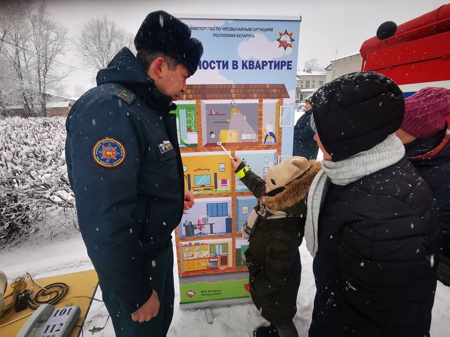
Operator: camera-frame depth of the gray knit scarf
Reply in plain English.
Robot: Looks like 887 mm.
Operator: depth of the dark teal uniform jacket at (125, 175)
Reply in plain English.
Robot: Looks like 881 mm.
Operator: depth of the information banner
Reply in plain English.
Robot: Looks like 1663 mm.
